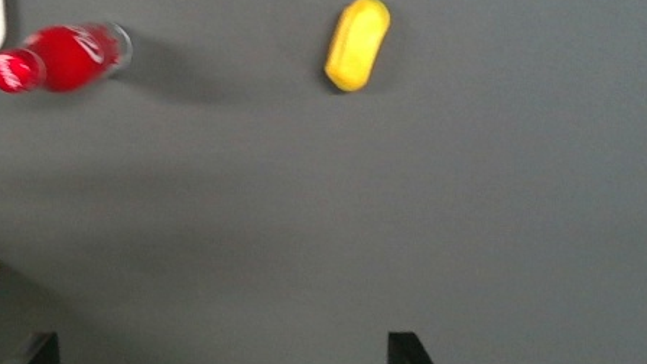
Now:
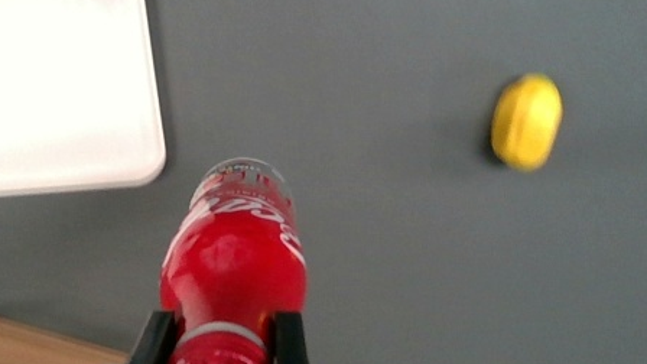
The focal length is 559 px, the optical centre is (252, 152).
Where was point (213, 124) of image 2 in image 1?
[54, 11]
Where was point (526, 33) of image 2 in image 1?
out of view
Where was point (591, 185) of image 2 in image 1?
[428, 125]
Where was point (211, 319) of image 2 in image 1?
moved
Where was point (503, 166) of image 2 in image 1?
[339, 93]
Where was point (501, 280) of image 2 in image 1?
[333, 216]
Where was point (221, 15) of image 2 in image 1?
out of view
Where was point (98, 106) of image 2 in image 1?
out of view
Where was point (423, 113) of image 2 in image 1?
[262, 26]
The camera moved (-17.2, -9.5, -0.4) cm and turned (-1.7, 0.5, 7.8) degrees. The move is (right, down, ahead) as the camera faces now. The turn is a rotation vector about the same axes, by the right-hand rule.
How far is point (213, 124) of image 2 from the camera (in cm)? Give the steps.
Match in image 1: (54, 11)
Lens distortion: small
Without the rotation = (54, 11) rotated by (1.7, -0.5, -7.8) degrees = (28, 22)
Shift in x = 28 - 213 = -185 px
Pixels from centre = 28 - 252 = -224 px
Depth = (focal length · move right - pixels from centre · move ahead) / shift = (559 · (-17.2) - (-224) · (-0.4)) / (-185) = (-9614.8 - 89.6) / (-185) = -9704.4 / (-185) = 52.5 cm
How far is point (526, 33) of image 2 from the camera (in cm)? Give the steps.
Match in image 1: out of view, so can't triangulate
Estimated depth ≈ 49.4 cm
